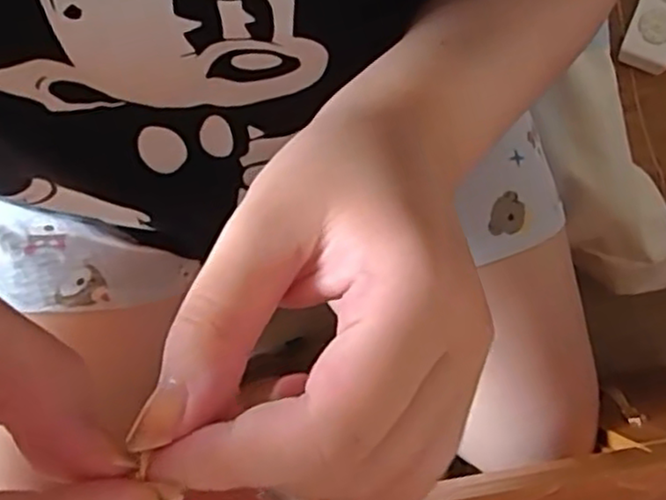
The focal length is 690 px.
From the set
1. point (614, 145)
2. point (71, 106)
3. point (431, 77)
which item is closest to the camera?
point (431, 77)

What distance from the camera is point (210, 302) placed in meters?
0.169

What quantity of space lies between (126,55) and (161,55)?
13 mm

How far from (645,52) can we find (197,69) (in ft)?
1.632

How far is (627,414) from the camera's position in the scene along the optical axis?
0.537 metres

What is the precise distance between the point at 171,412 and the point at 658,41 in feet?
2.007

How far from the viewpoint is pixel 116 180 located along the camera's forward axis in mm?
377

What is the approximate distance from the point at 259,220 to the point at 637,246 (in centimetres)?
47.3

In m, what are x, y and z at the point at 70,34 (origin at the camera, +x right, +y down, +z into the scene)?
(-0.095, -0.080, 0.260)

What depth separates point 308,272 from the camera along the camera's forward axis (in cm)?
18.1

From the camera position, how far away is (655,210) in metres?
0.574

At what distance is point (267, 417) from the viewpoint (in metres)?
0.154

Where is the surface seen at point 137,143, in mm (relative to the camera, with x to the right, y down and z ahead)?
(-96, -54, 351)

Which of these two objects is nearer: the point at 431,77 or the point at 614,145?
the point at 431,77

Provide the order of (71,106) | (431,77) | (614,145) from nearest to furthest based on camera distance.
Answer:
(431,77), (71,106), (614,145)

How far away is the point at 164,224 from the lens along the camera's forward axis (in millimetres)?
431

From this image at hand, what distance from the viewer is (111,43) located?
0.873ft

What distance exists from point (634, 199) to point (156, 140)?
40.4 cm

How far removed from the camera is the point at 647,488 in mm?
275

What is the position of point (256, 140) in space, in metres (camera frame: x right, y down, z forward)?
(-0.041, -0.061, 0.378)

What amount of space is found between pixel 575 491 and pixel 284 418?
0.178 metres
